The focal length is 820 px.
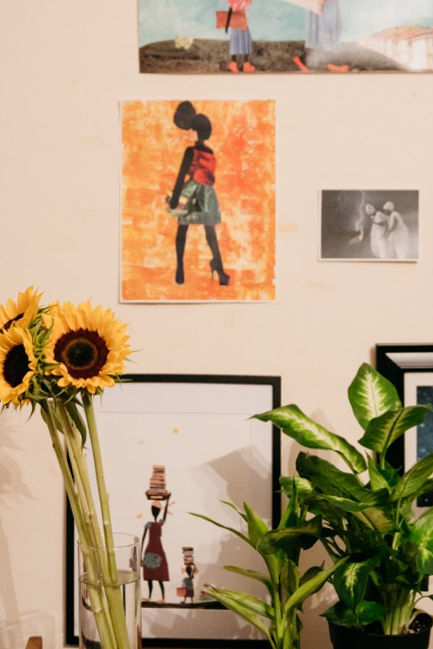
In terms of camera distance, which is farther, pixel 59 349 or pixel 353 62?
pixel 353 62

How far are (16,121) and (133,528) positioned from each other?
2.10 ft

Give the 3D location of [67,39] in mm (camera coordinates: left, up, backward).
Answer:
(226, 432, -1216)

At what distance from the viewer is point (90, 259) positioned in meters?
1.23

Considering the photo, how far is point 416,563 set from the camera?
947 millimetres

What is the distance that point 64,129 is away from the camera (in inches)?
48.1

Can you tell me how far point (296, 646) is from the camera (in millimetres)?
1066

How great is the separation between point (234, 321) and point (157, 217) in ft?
0.64

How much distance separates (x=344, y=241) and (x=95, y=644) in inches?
26.0

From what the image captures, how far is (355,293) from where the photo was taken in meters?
1.25

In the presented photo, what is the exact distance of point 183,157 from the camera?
1221mm

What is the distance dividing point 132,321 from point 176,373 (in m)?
0.10

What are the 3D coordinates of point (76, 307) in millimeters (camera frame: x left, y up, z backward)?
(183, 22, -1064)

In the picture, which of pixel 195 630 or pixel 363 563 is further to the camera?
pixel 195 630

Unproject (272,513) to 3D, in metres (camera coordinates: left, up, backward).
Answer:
(-0.08, -0.28, -1.23)

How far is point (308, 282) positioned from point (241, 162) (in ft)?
0.68

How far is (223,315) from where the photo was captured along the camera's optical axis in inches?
48.7

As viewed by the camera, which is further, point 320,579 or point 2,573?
point 2,573

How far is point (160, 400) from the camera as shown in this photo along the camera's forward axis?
1.23 metres

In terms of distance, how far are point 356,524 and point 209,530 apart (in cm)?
29

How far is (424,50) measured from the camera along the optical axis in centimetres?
124
